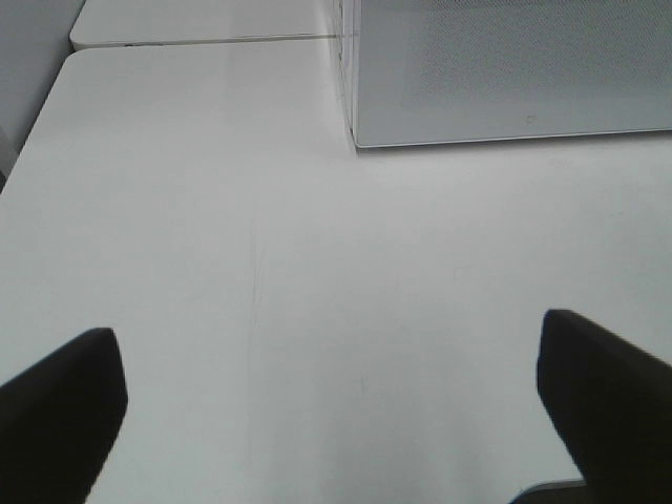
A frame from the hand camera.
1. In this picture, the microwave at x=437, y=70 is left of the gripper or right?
For the microwave at x=437, y=70, it's right.
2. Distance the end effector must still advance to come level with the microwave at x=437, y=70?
Roughly 0.386 meters.
